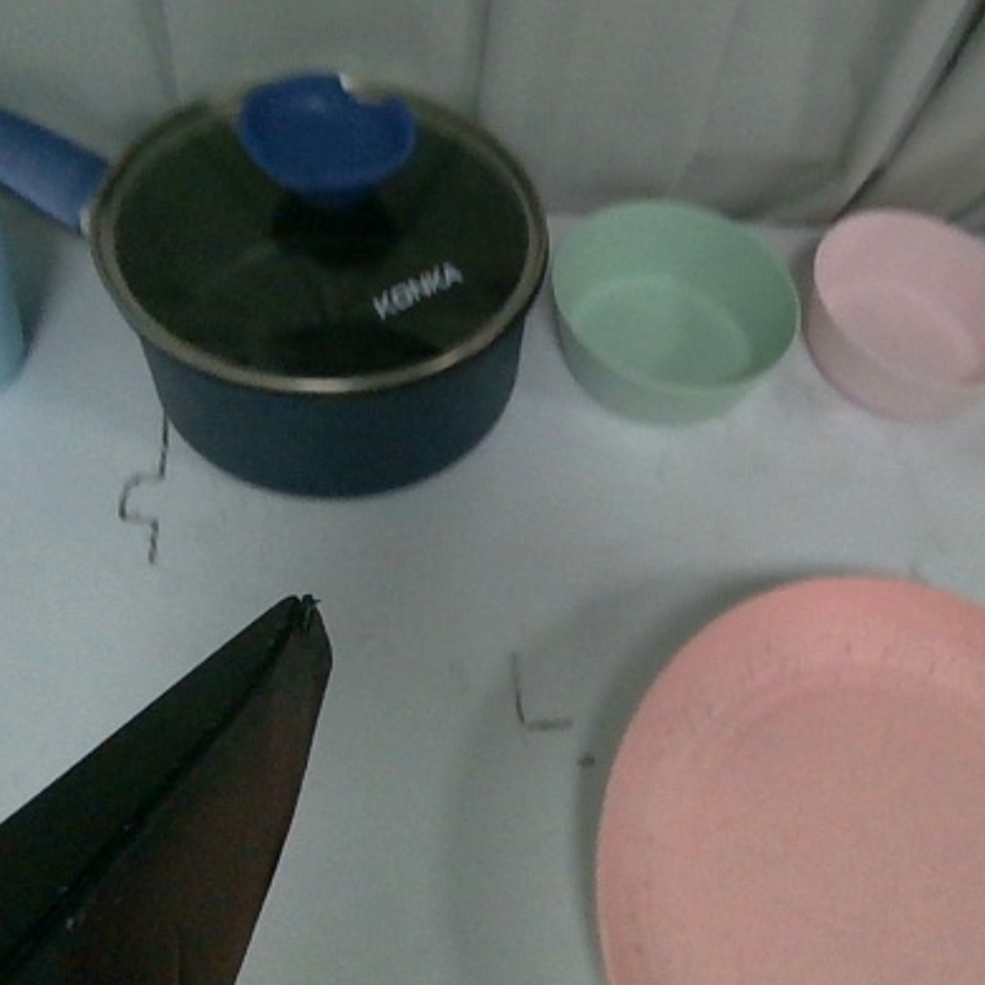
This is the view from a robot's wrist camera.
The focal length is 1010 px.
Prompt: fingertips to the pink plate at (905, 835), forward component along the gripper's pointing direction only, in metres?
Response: 0.161 meters

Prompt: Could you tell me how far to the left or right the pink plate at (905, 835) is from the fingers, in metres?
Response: 0.095 meters right

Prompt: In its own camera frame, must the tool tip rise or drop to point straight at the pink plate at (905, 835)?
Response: down

